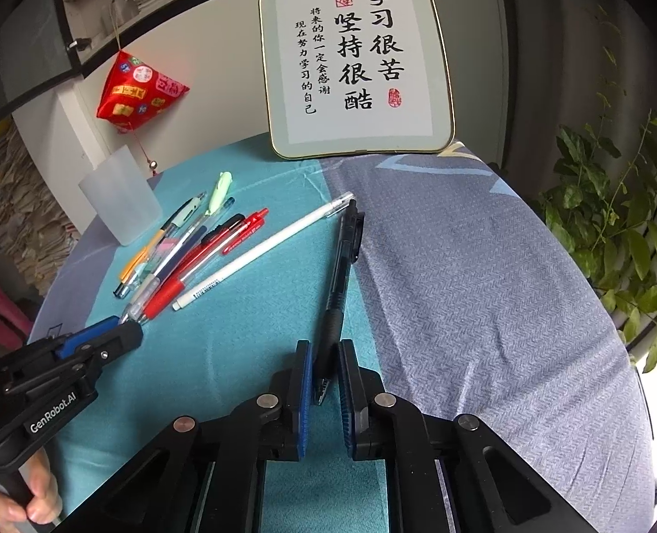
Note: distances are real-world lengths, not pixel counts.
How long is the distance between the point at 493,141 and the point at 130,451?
0.917 m

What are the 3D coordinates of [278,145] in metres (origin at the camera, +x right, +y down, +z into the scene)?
(-0.054, -0.134, 0.277)

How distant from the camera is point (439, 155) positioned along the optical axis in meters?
0.239

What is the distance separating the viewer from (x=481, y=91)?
50.8 centimetres

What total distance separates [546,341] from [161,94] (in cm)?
67.4

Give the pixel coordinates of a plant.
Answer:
[614, 223]

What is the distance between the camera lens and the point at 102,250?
0.864ft

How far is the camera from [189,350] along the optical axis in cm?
14.5

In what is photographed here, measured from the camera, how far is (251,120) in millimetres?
544

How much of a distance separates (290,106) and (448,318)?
25.6cm

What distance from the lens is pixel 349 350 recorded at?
0.352ft

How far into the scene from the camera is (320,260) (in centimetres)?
17.3

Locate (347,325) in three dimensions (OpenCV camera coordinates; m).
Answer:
(0.010, 0.030, 0.138)

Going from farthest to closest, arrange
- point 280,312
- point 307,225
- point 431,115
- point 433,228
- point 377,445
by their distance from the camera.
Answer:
1. point 431,115
2. point 307,225
3. point 433,228
4. point 280,312
5. point 377,445

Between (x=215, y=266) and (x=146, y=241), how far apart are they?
0.404ft

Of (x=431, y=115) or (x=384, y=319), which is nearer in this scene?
(x=384, y=319)

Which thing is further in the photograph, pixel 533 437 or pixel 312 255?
pixel 312 255

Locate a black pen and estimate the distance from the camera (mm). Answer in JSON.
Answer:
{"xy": [342, 281], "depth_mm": 150}

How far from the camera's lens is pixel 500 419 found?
87mm
